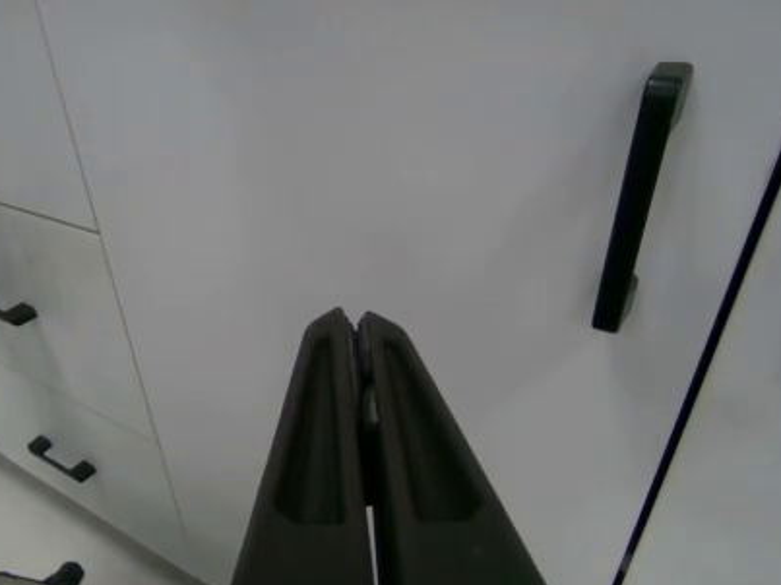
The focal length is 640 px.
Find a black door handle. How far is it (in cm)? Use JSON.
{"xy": [669, 80], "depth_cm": 20.0}
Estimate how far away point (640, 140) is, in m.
0.212
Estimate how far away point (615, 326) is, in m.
0.256
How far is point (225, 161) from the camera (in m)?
0.356
